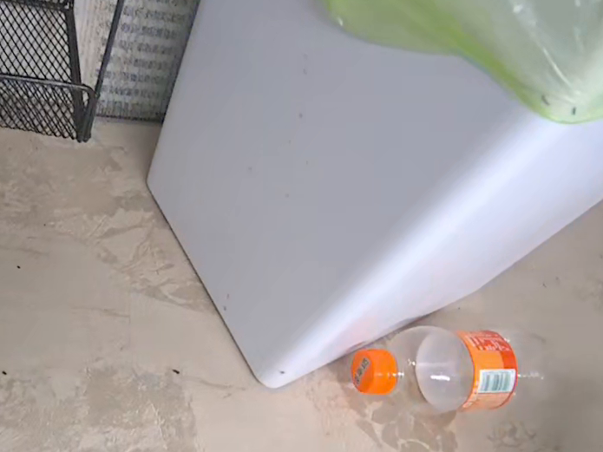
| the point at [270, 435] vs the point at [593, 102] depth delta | 15.2 cm |
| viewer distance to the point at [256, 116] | 35.7 cm |
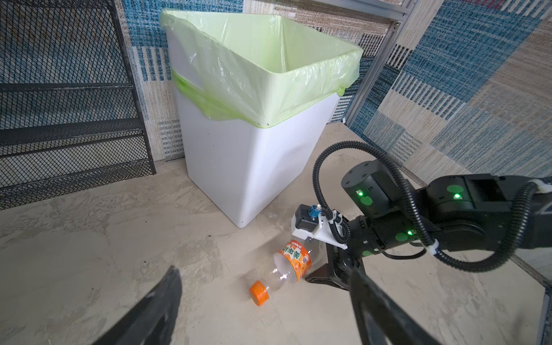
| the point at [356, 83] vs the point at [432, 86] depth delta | 14.2 cm |
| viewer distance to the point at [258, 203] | 39.3 cm |
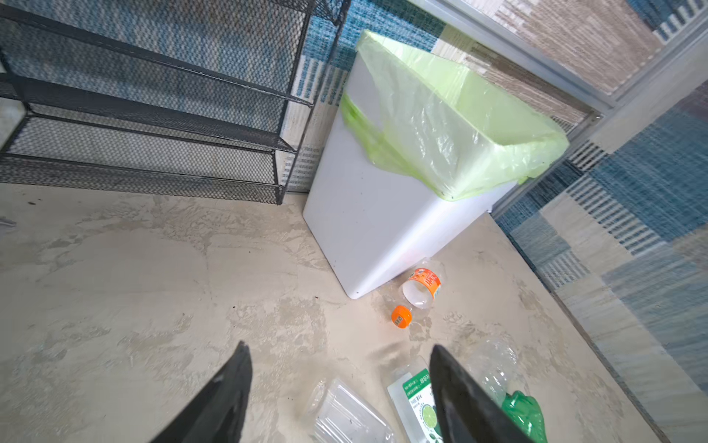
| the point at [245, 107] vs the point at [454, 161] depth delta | 17.8 cm |
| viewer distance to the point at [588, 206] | 66.9 cm |
